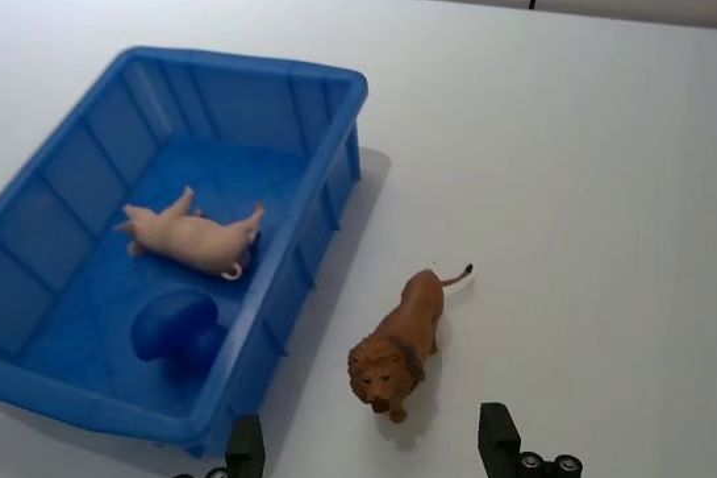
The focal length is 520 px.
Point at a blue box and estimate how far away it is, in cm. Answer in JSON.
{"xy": [311, 83], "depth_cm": 32.7}
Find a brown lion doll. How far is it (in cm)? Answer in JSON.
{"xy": [399, 341], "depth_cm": 23.2}
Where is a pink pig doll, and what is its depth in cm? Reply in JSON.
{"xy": [194, 239], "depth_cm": 30.8}
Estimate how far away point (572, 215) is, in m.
0.334
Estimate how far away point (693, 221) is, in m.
0.323
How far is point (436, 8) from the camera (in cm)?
46.8
